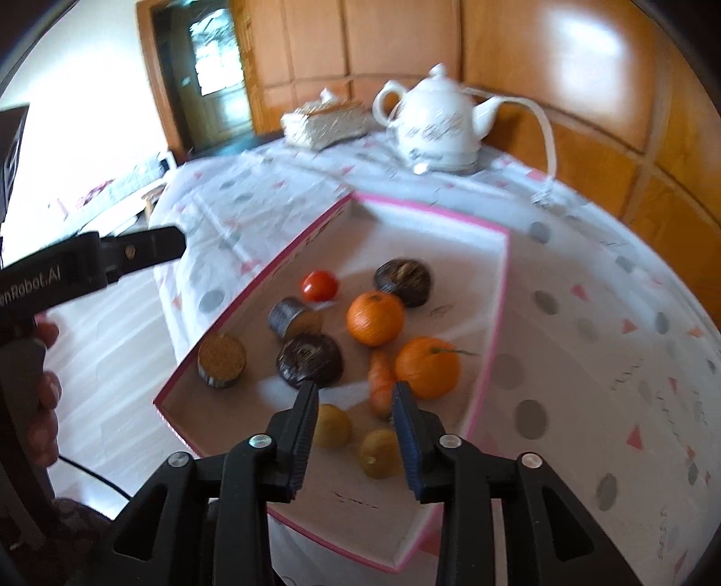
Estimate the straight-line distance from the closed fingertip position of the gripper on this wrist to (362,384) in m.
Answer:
0.06

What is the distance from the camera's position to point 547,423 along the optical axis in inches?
6.04

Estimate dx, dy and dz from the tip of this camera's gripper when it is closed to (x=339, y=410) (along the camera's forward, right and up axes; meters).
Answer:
(0.027, -0.010, -0.020)

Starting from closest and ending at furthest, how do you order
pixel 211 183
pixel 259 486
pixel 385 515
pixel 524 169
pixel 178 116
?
pixel 259 486, pixel 385 515, pixel 524 169, pixel 211 183, pixel 178 116

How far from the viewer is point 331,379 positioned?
6.81 inches

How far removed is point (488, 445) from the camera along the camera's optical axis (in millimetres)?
151

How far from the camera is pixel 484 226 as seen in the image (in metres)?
0.25

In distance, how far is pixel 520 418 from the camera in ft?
0.52

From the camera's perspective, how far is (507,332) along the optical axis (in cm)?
20.4

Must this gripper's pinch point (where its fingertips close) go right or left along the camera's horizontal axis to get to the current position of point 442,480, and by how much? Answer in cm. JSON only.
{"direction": "right", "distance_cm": 2.3}

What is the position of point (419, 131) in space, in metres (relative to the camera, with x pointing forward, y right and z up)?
(0.365, 0.104, 0.293)

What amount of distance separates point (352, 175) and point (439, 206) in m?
0.17

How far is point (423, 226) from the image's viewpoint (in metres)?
0.29

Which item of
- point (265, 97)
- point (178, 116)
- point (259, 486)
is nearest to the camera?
point (259, 486)

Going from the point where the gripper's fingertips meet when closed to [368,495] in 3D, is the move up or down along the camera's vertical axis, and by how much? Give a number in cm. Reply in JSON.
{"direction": "down", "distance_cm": 6.9}

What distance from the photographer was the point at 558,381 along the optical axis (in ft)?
0.56

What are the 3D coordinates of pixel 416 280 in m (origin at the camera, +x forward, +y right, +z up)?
(0.211, 0.048, 0.027)

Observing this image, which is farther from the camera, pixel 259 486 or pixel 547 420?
pixel 547 420

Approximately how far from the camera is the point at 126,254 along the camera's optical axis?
0.08 meters

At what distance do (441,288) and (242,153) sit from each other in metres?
0.66

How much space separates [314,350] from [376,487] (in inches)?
3.74

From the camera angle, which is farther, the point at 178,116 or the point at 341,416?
the point at 178,116

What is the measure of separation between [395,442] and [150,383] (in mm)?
1012

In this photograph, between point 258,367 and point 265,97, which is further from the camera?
point 265,97

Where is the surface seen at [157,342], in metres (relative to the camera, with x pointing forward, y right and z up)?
(0.888, -0.773, -0.108)

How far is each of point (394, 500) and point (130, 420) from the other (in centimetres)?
102.6

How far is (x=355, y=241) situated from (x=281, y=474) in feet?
0.83
